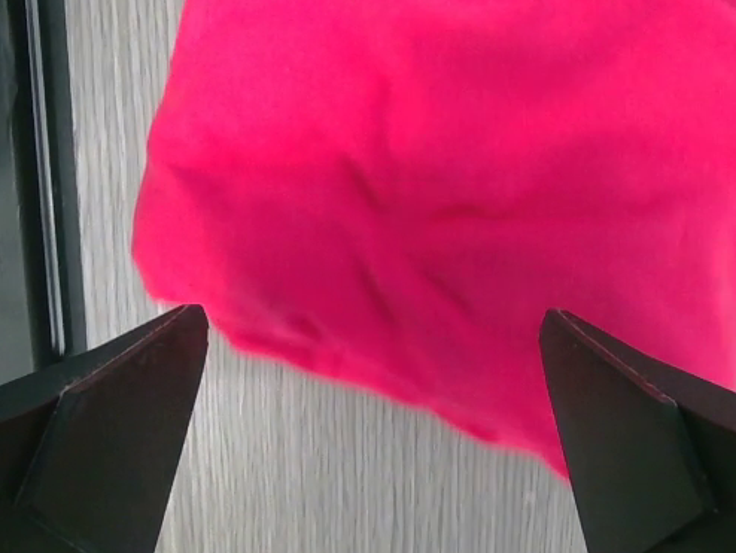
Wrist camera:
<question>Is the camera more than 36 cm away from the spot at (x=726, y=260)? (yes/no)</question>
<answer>No</answer>
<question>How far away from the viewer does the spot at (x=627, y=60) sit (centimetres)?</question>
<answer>16.9 cm</answer>
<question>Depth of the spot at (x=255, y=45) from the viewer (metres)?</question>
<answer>0.171 m</answer>
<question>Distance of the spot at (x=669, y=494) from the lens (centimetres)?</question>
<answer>8.5 cm</answer>
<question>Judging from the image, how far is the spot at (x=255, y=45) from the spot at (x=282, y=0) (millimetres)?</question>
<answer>15 mm</answer>
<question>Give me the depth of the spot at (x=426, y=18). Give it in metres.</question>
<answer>0.158 m</answer>
